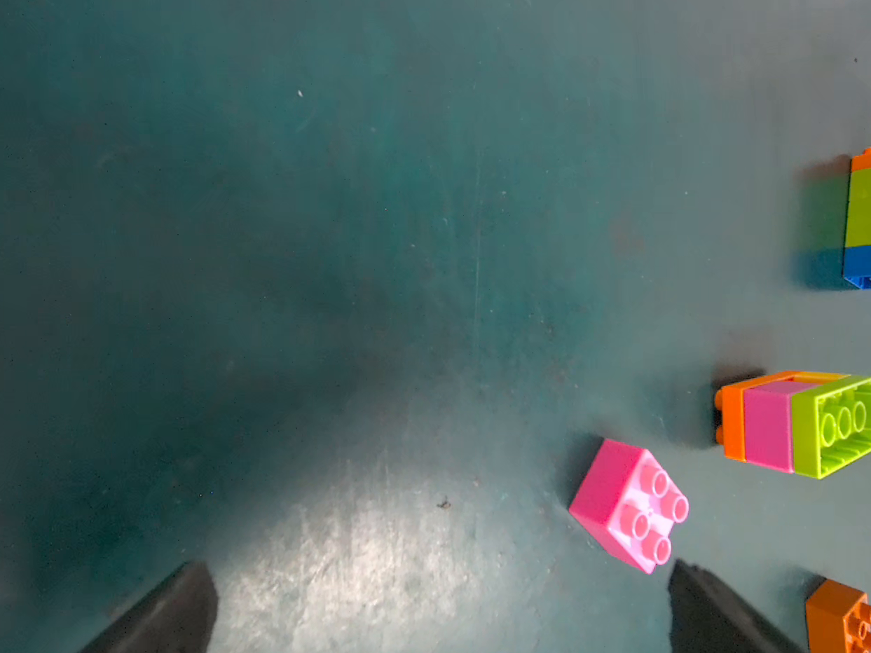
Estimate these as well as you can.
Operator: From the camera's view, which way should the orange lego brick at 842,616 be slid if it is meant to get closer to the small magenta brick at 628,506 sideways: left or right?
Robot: left
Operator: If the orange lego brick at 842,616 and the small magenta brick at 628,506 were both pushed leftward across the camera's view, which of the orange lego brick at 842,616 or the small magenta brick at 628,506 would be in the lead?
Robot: the small magenta brick
